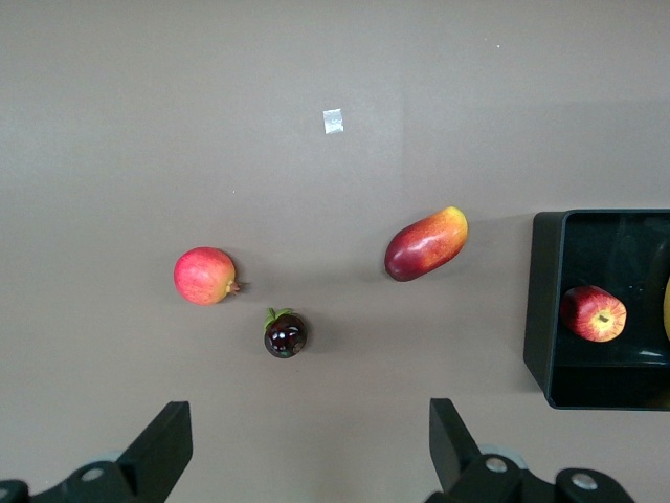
Question: Determine the physical width of the small dark fruit.
Answer: 2.2 inches or so.

Question: Compute the depth of the small dark fruit in camera coordinates.
Answer: Close to 21.3 inches.

Question: Estimate depth: the box.
Answer: The camera is 21.5 inches from the box.

